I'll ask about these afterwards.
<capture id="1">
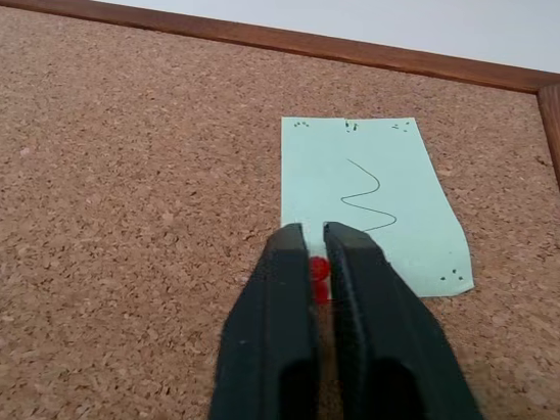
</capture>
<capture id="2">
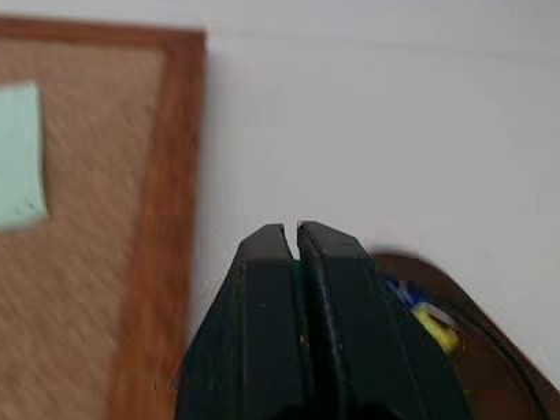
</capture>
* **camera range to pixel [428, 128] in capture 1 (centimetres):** 15.3
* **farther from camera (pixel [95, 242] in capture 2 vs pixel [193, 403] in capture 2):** pixel [95, 242] in capture 2
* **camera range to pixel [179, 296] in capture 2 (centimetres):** 15.3
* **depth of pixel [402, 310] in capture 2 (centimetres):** 7.4
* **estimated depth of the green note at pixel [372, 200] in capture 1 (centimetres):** 12.7
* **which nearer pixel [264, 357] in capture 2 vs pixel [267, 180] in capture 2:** pixel [264, 357] in capture 2
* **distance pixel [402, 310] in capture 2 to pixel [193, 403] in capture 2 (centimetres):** 3.0
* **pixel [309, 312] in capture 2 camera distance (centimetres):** 7.9
